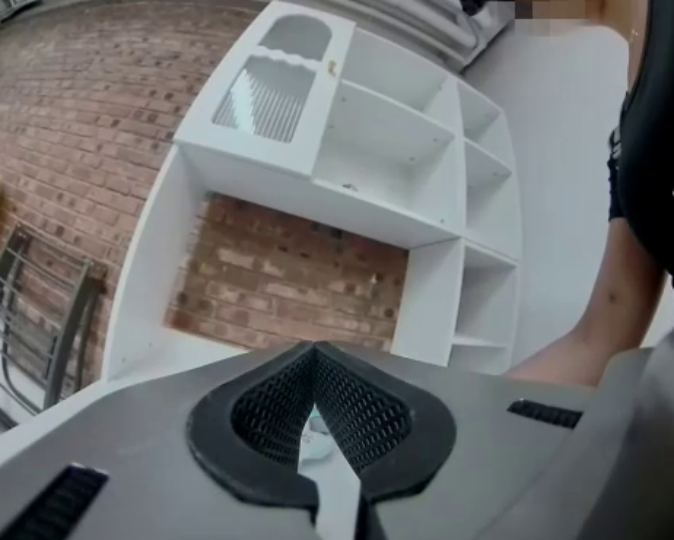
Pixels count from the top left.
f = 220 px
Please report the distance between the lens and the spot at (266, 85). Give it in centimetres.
38.1 cm
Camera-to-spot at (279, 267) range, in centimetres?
69.1 cm
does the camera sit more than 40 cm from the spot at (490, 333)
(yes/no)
yes
